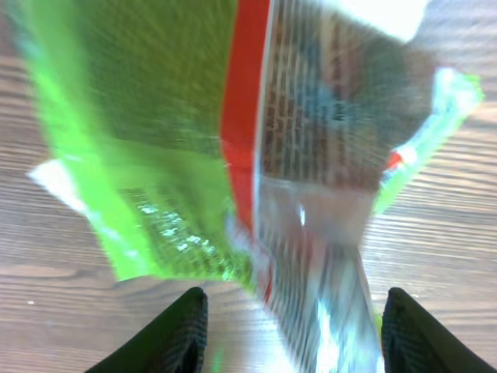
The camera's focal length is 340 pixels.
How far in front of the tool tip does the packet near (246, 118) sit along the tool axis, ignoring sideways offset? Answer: Roughly 108 millimetres
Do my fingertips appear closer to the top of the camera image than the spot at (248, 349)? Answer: Yes
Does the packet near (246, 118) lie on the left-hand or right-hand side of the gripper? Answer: Left
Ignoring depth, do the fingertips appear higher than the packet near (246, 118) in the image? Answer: No
